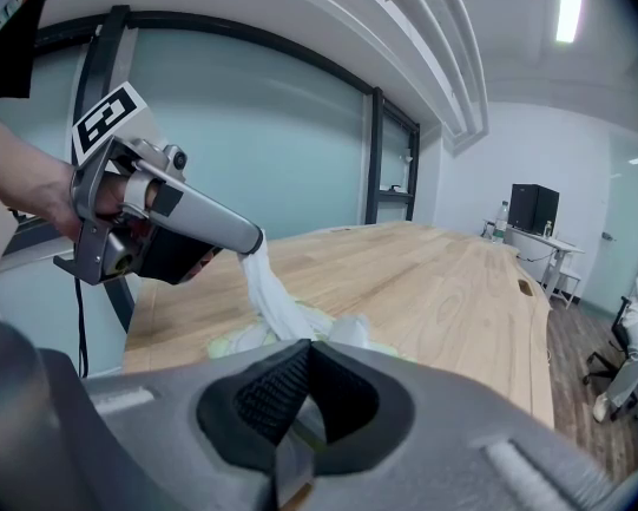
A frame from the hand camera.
Q1. I want to know how far the spot at pixel (184, 141) is from the camera.
A1. 57.9 centimetres

Q2. From the camera's point of view, how much farther is the spot at pixel (348, 231) than the wooden table at (434, 268)?
A2. 35.5 centimetres

Q3. The spot at pixel (276, 99) is how far from the camera?
A3. 77.4 centimetres

Q4. Of the spot at pixel (387, 97) and the spot at pixel (390, 238), which is a longer way from the camera?
A4. The spot at pixel (387, 97)

Q5. am i right that the spot at pixel (231, 305) is further from camera than the spot at pixel (444, 174)
A5. No

Q6. If you stretched a string from the spot at pixel (276, 99) straight to the wooden table at (434, 268), how long would it be?
A6. 108.7 centimetres

Q7. Estimate the distance that separates the spot at pixel (387, 97) and the spot at pixel (231, 305).
A7. 192.5 centimetres

